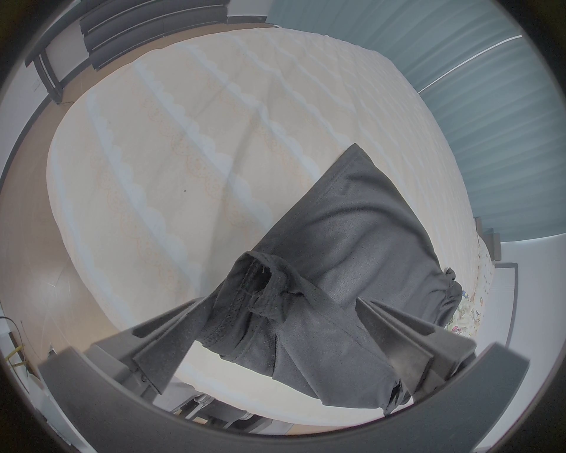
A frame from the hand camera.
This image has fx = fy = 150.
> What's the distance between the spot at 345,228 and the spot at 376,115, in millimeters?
276 millimeters
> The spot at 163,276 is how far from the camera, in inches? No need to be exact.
4 inches
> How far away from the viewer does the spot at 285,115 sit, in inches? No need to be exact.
6 inches
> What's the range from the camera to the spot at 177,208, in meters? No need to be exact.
0.11 meters
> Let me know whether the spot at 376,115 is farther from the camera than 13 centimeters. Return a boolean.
True
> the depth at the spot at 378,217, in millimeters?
175 millimeters
